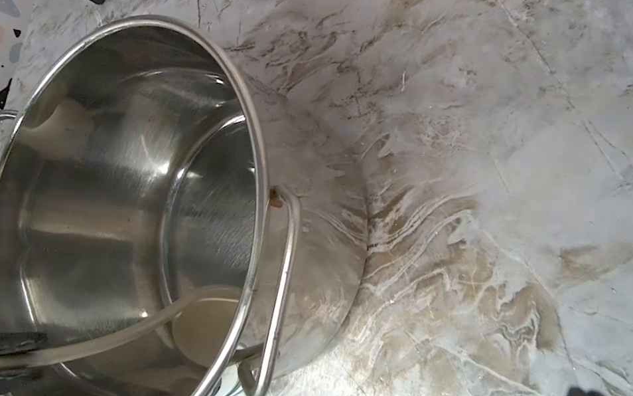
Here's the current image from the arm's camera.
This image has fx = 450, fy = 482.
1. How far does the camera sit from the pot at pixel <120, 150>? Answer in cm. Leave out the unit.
44.3
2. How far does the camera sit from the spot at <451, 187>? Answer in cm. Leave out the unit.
35.9
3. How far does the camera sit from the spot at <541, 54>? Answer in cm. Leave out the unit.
33.3
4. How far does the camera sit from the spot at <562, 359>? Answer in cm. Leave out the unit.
30.9
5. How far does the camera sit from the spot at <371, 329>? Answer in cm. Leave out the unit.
38.4
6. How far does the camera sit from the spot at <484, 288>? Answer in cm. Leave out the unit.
33.9
